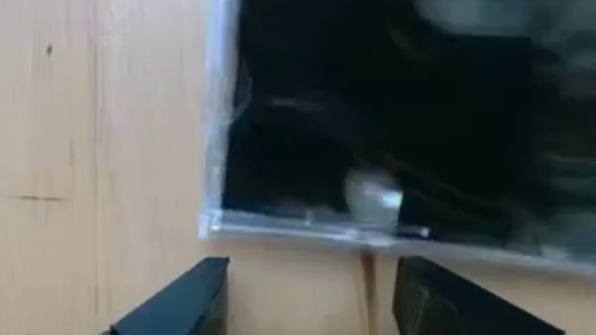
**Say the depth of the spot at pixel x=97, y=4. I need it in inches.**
5.2 inches

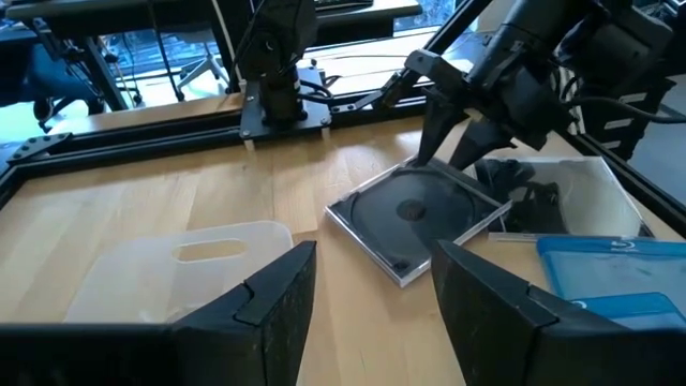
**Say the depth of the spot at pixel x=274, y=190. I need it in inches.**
16.1 inches

